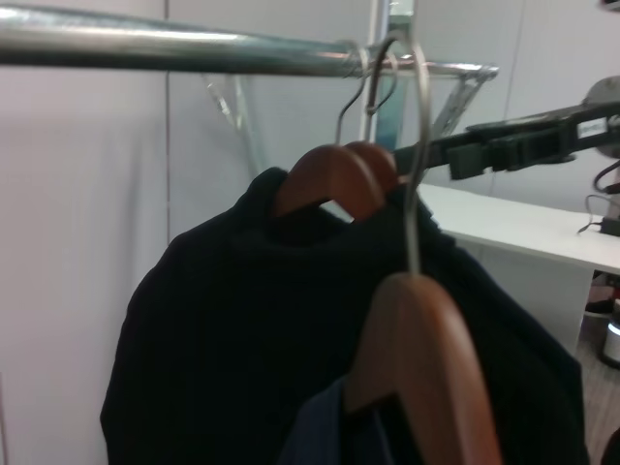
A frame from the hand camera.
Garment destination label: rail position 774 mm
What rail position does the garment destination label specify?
The label specifies a rail position of 774 mm.

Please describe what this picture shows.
The picture shows dark garments on brown hangers suspended from a metal rail, with pale wall panels and a white table behind them.

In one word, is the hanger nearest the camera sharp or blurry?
Blurry

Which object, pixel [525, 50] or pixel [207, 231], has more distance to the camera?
pixel [525, 50]

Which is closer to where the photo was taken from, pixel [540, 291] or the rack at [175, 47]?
the rack at [175, 47]

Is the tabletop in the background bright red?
No, the tabletop is white.

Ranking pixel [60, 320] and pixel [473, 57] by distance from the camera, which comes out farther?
pixel [473, 57]

